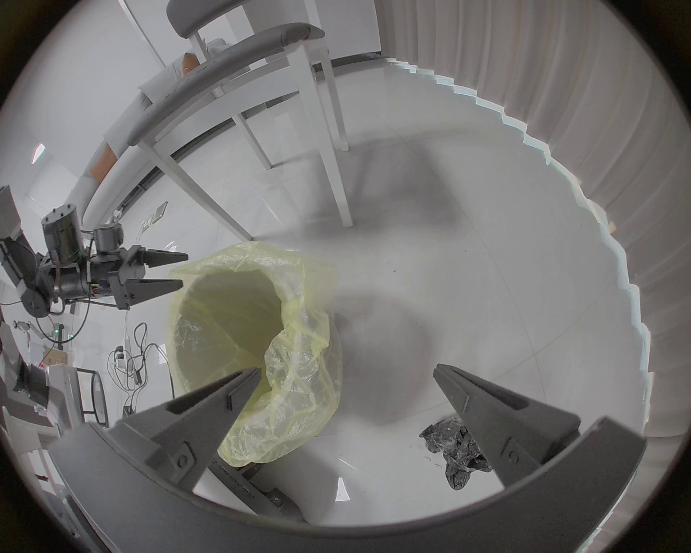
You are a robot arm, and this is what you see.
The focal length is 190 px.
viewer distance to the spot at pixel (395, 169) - 56.0cm
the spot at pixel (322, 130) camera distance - 25.6cm
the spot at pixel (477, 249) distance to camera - 41.9cm
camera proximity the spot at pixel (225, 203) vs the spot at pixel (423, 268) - the spot at pixel (423, 268)
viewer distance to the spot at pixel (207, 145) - 104.4cm
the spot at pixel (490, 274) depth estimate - 39.1cm
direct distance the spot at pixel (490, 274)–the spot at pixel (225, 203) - 96.6cm
